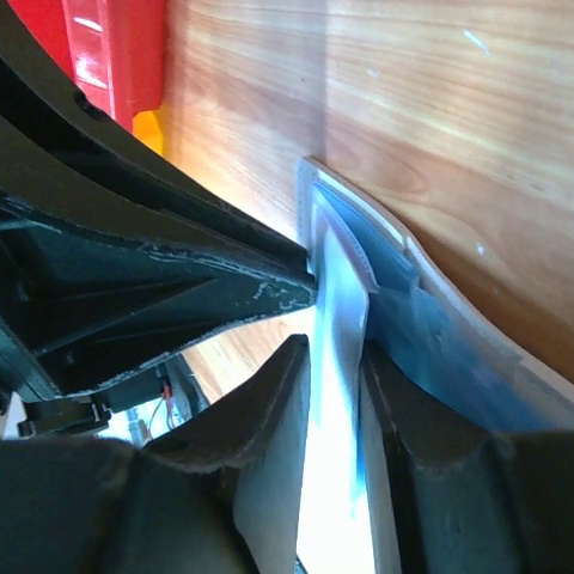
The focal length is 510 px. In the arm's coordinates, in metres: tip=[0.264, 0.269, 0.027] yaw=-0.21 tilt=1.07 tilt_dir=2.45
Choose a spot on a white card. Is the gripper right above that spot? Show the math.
White card: at (340, 288)
Going straight down, the gripper lands at: (340, 338)
Offset right in the picture ≈ 0.000 m
Offset up in the picture ≈ 0.016 m
Picture right, in the arm's axes = (cos(yaw), sin(yaw)) = (cos(-0.21), sin(-0.21)) = (0.978, -0.208)
Picture up, in the arm's axes = (-sin(yaw), cos(yaw)) = (0.208, 0.978)
Move = offset right × picture right + offset up × picture up = 0.000 × (0.978, -0.208) + 0.016 × (0.208, 0.978) = (0.003, 0.016) m
New position = tip + move = (0.264, 0.269) + (0.003, 0.016) = (0.267, 0.285) m
Length of the move = √(0.003² + 0.016²) = 0.016 m
Lined up (within 0.02 m)? 0.016 < 0.02, so yes
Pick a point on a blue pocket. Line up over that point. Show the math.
Blue pocket: at (460, 372)
Going straight down, the gripper lands at: (340, 338)
Offset right in the picture ≈ 0.043 m
Offset up in the picture ≈ 0.011 m (measured in the arm's xy plane; from this camera angle, the point appears below the landing spot)
Picture right, in the arm's axes = (cos(yaw), sin(yaw)) = (cos(-0.21), sin(-0.21)) = (0.978, -0.208)
Picture up, in the arm's axes = (-sin(yaw), cos(yaw)) = (0.208, 0.978)
Move = offset right × picture right + offset up × picture up = 0.043 × (0.978, -0.208) + 0.011 × (0.208, 0.978) = (0.044, 0.002) m
New position = tip + move = (0.264, 0.269) + (0.044, 0.002) = (0.308, 0.271) m
Length of the move = √(0.044² + 0.002²) = 0.044 m
Lined up before moving (within 0.02 m)? 0.044 ≥ 0.02, so no
